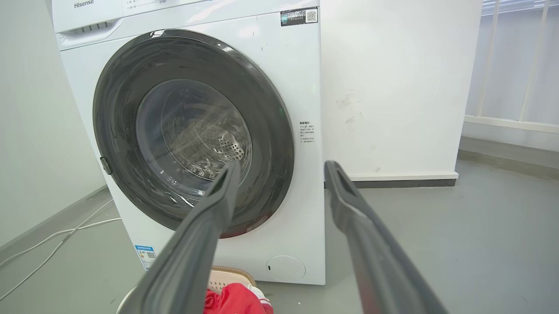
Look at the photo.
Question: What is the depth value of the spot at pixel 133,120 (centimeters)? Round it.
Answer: Close to 52 centimeters.

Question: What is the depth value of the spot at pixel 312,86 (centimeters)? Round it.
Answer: Close to 42 centimeters.

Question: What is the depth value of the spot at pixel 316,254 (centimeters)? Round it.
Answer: Close to 58 centimeters.

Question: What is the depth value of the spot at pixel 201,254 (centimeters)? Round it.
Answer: Close to 7 centimeters.

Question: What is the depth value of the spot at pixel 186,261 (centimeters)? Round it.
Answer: Close to 6 centimeters.

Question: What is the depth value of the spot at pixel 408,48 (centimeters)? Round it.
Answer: Close to 88 centimeters.

